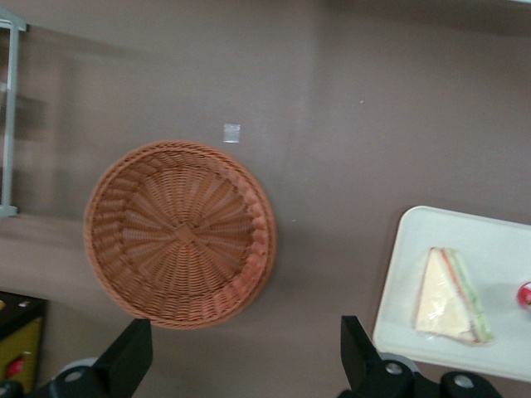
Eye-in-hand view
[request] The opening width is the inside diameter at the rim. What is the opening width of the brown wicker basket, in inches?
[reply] 11 inches
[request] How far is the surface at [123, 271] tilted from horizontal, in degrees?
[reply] 52°
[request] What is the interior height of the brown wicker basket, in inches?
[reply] 2 inches
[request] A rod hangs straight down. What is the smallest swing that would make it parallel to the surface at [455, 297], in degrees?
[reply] 89°
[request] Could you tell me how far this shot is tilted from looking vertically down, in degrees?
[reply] 5°
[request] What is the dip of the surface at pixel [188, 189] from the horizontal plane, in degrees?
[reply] 2°
